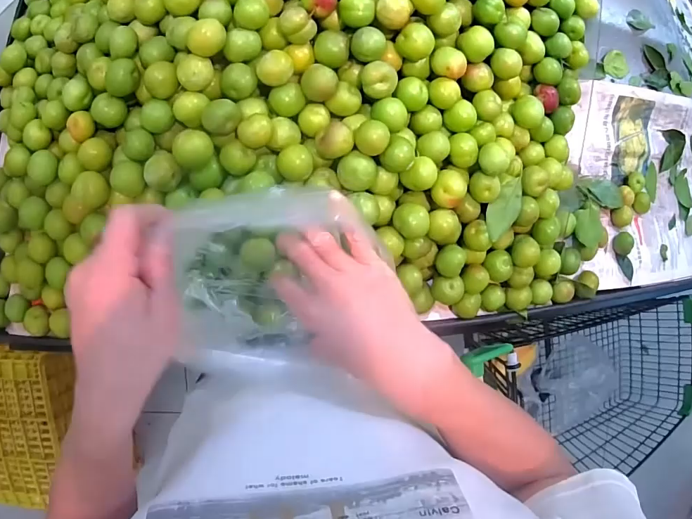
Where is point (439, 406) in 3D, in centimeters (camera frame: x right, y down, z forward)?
(7.2, 11.2, 31.5)

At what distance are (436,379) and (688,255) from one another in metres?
0.729

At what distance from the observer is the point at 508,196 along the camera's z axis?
1.609 feet

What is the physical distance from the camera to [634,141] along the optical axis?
0.635 metres

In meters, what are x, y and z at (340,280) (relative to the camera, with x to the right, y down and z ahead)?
(-0.004, 0.016, 0.335)

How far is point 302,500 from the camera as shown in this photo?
0.233 metres

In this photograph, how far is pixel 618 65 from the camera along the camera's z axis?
57.6 centimetres

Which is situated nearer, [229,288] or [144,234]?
[144,234]

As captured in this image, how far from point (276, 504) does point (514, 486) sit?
224 mm

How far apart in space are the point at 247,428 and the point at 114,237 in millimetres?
173

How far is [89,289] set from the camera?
0.711 ft

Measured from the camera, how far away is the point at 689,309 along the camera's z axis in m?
0.935

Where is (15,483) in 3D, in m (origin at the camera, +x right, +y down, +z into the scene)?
(-0.760, 0.554, 0.703)

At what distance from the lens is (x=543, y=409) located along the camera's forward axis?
3.909 ft

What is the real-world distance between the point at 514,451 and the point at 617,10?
0.680 m

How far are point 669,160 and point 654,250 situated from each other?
0.606 feet

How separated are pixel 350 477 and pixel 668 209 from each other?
2.567 ft

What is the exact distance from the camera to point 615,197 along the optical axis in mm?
628

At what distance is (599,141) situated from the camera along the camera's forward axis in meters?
0.623
